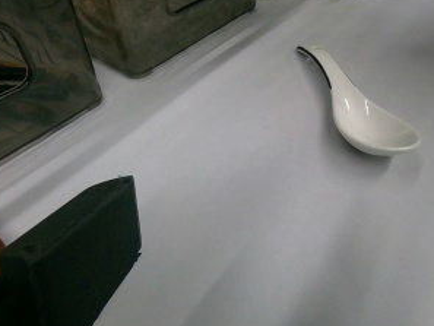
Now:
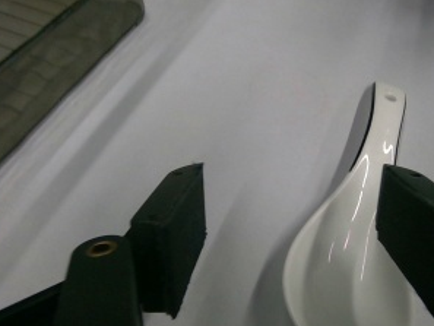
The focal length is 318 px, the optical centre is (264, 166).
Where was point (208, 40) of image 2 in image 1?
[292, 25]
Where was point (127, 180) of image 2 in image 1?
[239, 76]
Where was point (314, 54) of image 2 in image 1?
[359, 42]
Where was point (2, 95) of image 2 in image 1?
[189, 17]
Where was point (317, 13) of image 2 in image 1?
[365, 23]
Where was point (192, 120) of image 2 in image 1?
[278, 58]
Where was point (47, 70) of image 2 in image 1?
[208, 15]
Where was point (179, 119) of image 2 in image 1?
[271, 56]
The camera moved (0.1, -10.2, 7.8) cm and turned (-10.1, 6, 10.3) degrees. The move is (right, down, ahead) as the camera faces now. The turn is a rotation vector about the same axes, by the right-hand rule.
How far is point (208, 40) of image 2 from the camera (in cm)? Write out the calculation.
Match in image 1: (292, 25)
Lens distortion: small
Without the rotation = (292, 25) rotated by (10.1, -6, -10.3) degrees = (226, -48)
Shift in y = -48 - 40 = -88 px
Pixels from centre = -48 - 166 = -214 px
Depth = (focal length · move down - pixels from centre · move ahead) / shift = (318 · (-10.2) - (-214) · 7.8) / (-88) = (-3243.6 - (-1669.2)) / (-88) = -1574.4 / (-88) = 17.9 cm
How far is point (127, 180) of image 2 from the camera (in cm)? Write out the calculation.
Match in image 1: (239, 76)
Lens distortion: small
Without the rotation = (239, 76) rotated by (10.1, -6, -10.3) degrees = (180, 19)
Shift in y = 19 - 180 = -161 px
Pixels from centre = 19 - 166 = -147 px
Depth = (focal length · move down - pixels from centre · move ahead) / shift = (318 · (-10.2) - (-147) · 7.8) / (-161) = (-3243.6 - (-1146.6)) / (-161) = -2097 / (-161) = 13.0 cm
